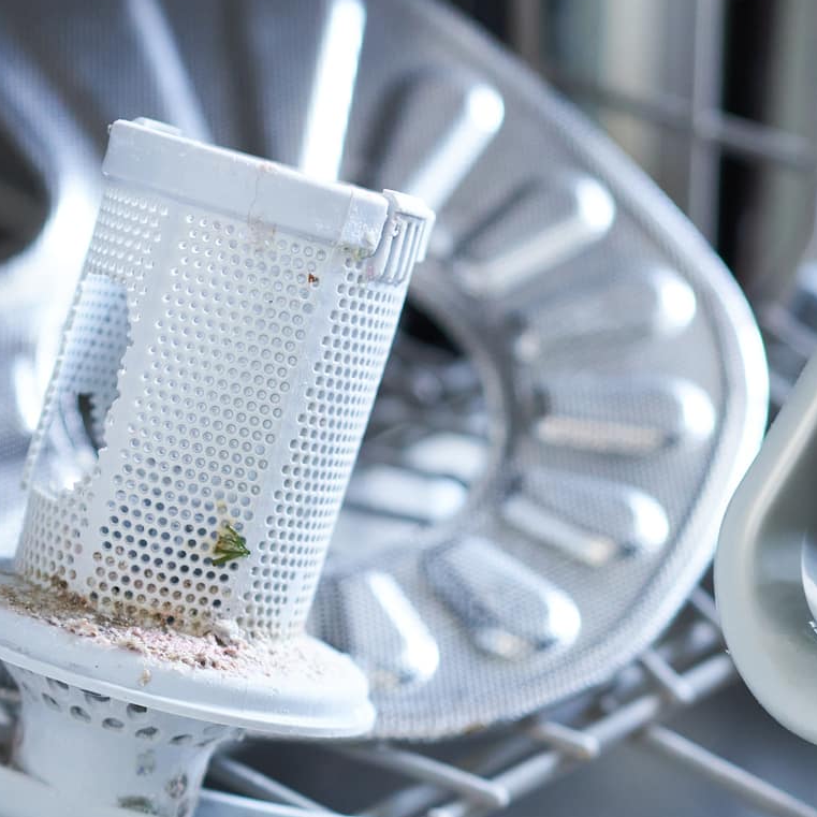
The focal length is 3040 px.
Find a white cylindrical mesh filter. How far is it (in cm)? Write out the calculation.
Position in the image: (213, 385)
Endpoints: (145, 617), (272, 162)
Size in pixels = sqrt((272 - 145)**2 + (617 - 162)**2) = 472 px
Physical size ~ 7.6 cm
Depth = focal length * physical size / size in pixels = 3040 * 7.6 / 472 = 48.9 cm
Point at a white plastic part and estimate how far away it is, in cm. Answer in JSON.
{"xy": [181, 524], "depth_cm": 49.2}
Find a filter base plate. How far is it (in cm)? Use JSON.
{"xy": [145, 654], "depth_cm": 48.1}
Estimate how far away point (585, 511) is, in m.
0.623
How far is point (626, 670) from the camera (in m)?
0.603
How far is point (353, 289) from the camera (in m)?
0.484
